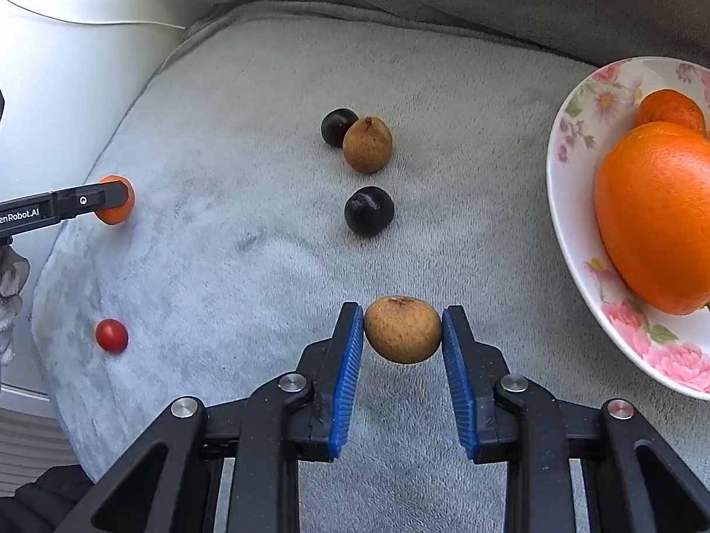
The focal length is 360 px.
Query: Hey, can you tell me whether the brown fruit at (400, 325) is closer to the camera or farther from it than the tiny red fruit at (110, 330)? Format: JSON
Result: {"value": "closer"}
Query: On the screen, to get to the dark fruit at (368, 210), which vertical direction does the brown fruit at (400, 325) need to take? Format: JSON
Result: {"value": "up"}
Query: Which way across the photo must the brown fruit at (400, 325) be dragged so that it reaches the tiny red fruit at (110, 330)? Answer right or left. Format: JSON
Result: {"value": "left"}
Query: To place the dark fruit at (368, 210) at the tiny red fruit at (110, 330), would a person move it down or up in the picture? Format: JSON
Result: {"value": "down"}
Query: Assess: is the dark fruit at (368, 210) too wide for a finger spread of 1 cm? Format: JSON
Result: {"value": true}
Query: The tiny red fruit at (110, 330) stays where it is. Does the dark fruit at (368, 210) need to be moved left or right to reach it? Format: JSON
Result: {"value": "left"}
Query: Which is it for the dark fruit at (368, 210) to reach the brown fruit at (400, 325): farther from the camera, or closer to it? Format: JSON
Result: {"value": "closer"}
